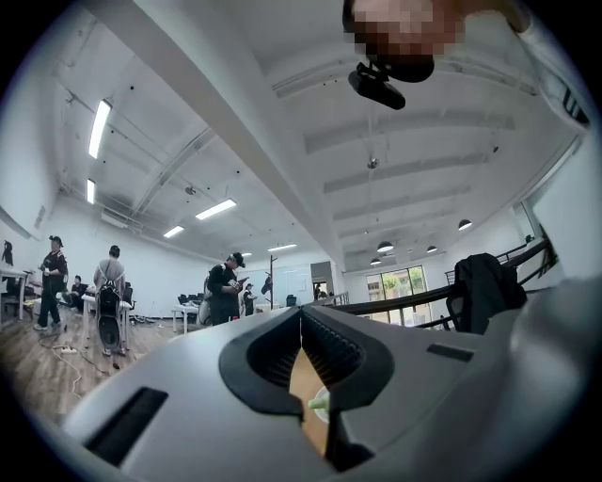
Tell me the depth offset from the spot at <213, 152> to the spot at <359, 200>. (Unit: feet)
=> 6.4
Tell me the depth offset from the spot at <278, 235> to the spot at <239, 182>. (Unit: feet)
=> -9.9
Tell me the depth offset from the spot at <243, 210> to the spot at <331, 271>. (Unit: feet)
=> 5.5
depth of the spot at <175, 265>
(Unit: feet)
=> 14.7
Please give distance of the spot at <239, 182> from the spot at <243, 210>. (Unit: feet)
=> 3.9
